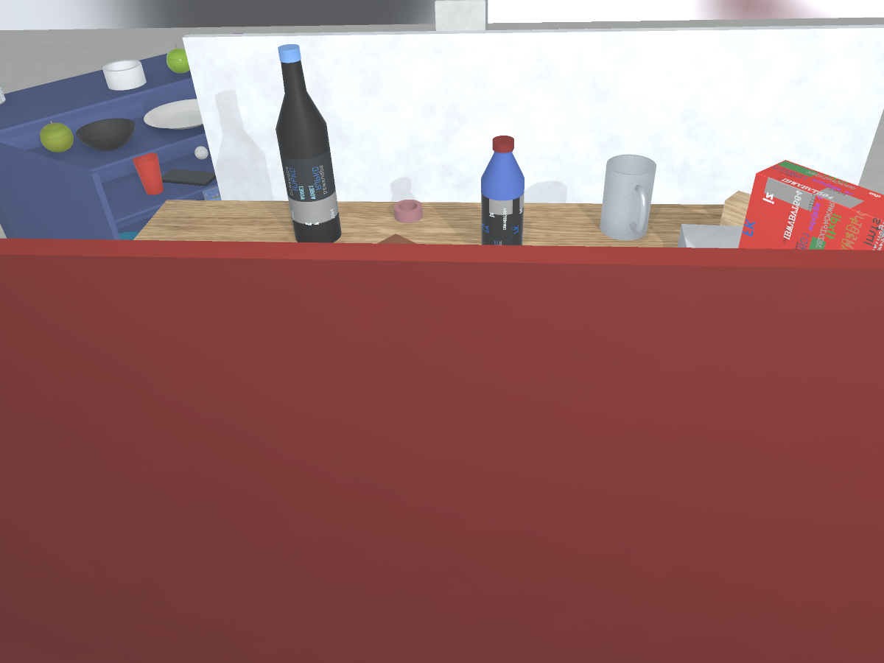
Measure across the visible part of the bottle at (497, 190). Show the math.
Real size ≈ 6.0 cm
Edges: (481, 190), (524, 190)
Apparent size = 524 - 481 = 43 px
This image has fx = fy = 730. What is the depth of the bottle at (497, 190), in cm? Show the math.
Depth = focal length · real size / apparent size = 730 · 6.0 / 43 = 101.9 cm
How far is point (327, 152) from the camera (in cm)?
110.9
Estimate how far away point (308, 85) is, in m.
1.44
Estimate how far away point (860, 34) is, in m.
1.29
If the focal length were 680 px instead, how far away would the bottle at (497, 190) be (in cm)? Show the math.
Depth = focal length · real size / apparent size = 680 · 6.0 / 43 = 94.9 cm
